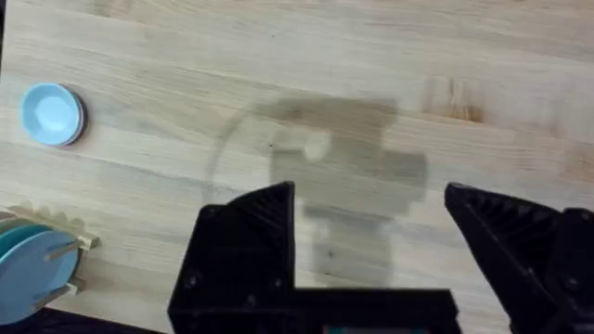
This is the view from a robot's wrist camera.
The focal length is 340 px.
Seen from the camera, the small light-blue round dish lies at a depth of 453 mm.
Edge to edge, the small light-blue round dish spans 89 mm.
